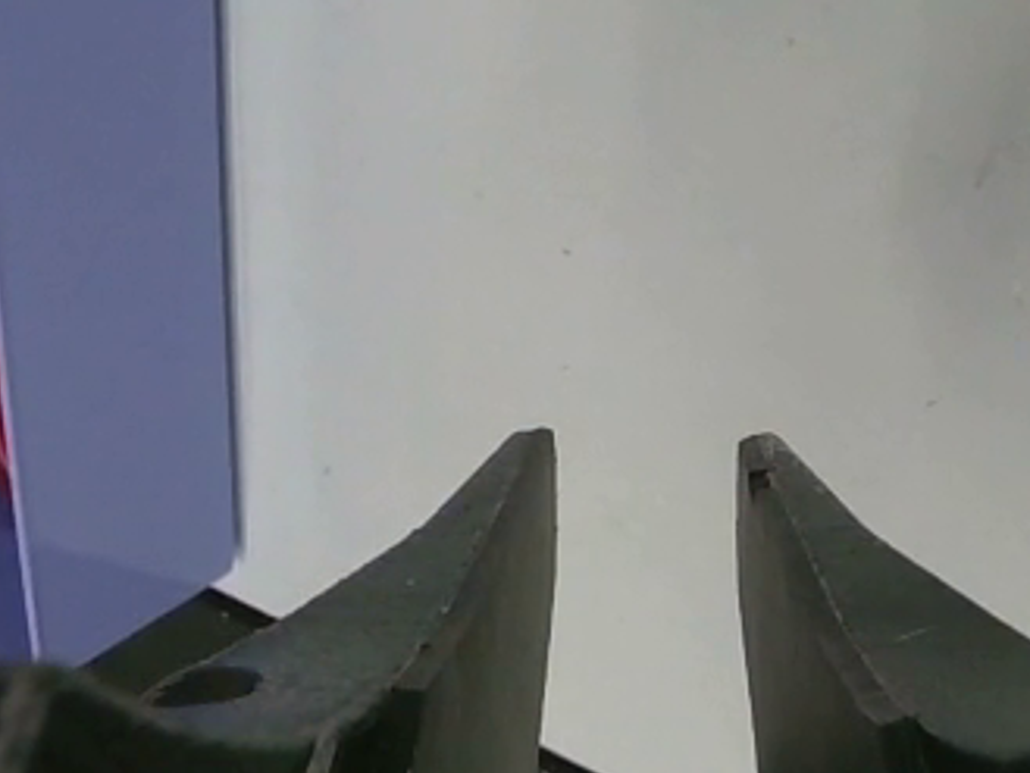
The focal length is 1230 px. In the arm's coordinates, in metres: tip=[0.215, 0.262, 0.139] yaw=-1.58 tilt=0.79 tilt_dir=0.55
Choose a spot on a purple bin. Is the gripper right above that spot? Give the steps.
Purple bin: pixel (57, 120)
Spot straight below the gripper: (927, 279)
Offset right in the picture ≈ -0.184 m
Offset up in the picture ≈ 0.031 m
Picture right, in the arm's axes = (cos(yaw), sin(yaw)) = (cos(-1.58), sin(-1.58)) = (-0.009, -1.000)
Picture up, in the arm's axes = (-sin(yaw), cos(yaw)) = (1.000, -0.009)
Move = offset right × picture right + offset up × picture up = -0.184 × (-0.009, -1.000) + 0.031 × (1.000, -0.009) = (0.033, 0.184) m
New position = tip + move = (0.215, 0.262) + (0.033, 0.184) = (0.248, 0.446) m
Length of the move = √(0.033² + 0.184²) = 0.187 m
Lined up (within 0.02 m)? 0.187 ≥ 0.02, so no
